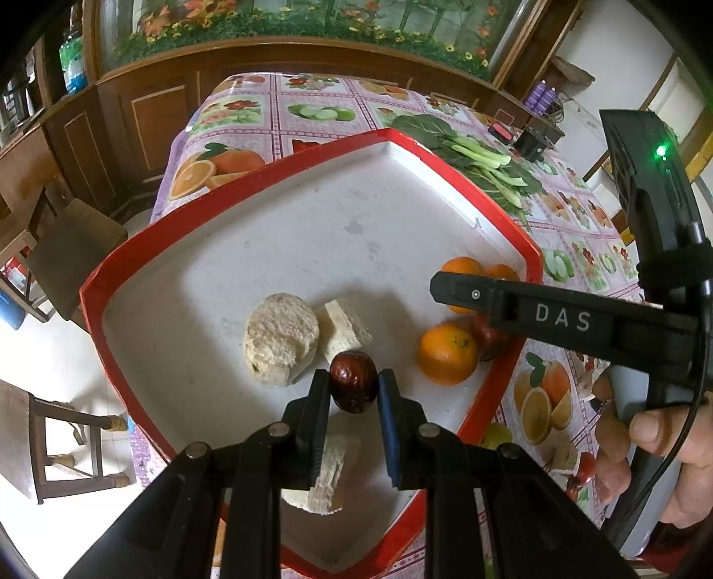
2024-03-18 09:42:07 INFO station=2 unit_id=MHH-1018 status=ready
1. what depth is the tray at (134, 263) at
11.8 centimeters.
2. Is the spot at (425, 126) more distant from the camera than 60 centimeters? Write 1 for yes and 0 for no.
0
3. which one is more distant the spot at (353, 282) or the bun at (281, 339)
The spot at (353, 282).
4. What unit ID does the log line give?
The unit ID in the log line is MHH-1018.
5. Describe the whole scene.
A white tray with a red rim sits on a table covered by a fruit-patterned cloth, with pale bread-like pieces and orange fruit in it. A black gripper reaches in from the bottom, and a hand grips a device at the right. Wooden cabinets, wooden seats and leafy greens can be seen around the tray.
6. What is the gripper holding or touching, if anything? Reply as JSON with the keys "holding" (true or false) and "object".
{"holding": true, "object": "shiny dark brown oval item, like a date"}
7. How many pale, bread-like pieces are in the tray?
There are three pale, bread-like pieces in the tray.
